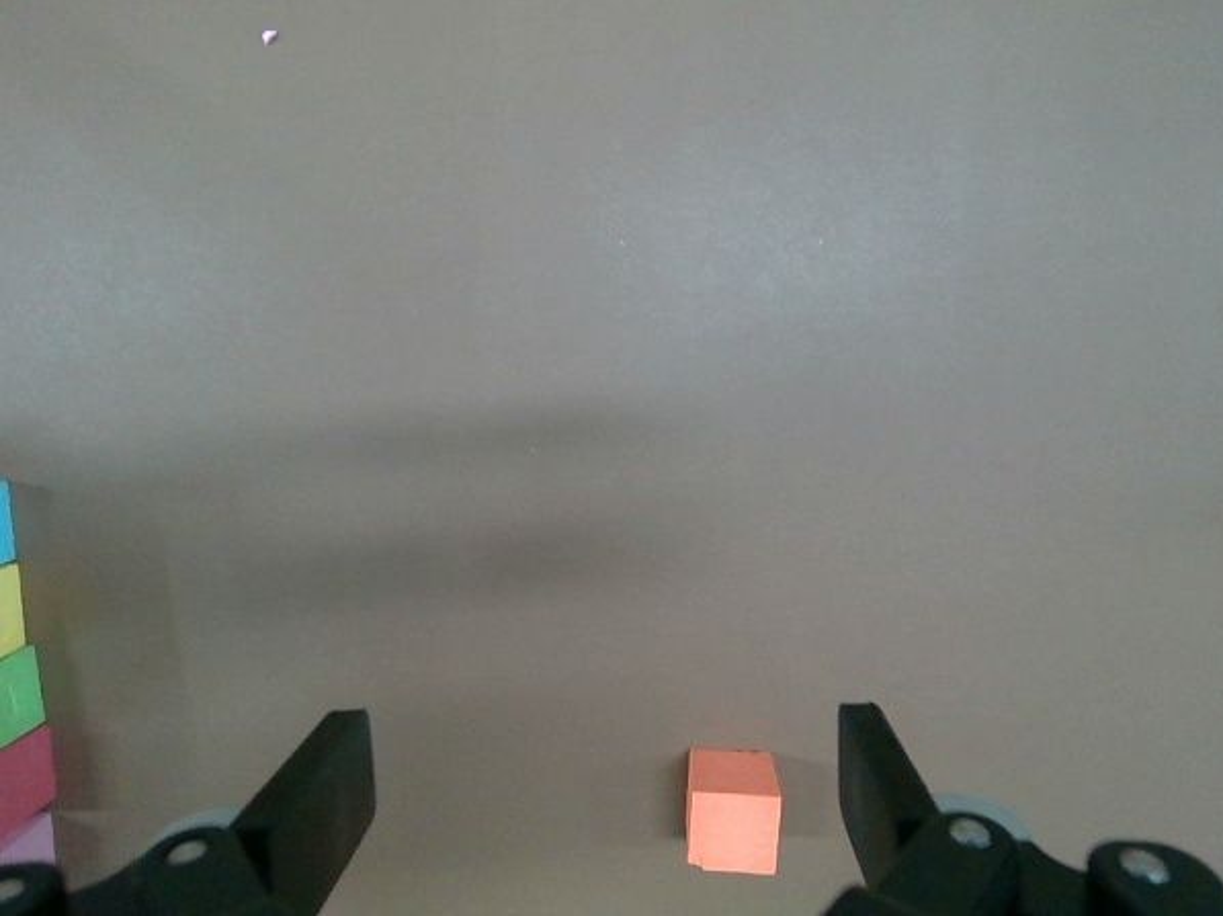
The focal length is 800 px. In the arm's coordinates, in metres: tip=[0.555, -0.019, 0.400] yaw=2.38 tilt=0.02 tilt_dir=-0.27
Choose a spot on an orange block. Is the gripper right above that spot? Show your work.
Orange block: at (734, 798)
Going straight down, the gripper lands at: (648, 441)
Offset right in the image ≈ 0.055 m
Offset up in the image ≈ -0.242 m
Image right, in the arm's axes = (cos(yaw), sin(yaw)) = (cos(2.38), sin(2.38)) = (-0.724, 0.690)
Image up, in the arm's axes = (-sin(yaw), cos(yaw)) = (-0.690, -0.724)
Move = offset right * image right + offset up * image up = 0.055 * (-0.724, 0.690) + (-0.242) * (-0.690, -0.724) = (0.127, 0.213) m
Goal = tip + move = (0.555, -0.019) + (0.127, 0.213) = (0.682, 0.194) m
Length of the move = sqrt(0.127^2 + 0.213^2) = 0.248 m
Lined up (within 0.02 m)? 0.248 >= 0.02, so no
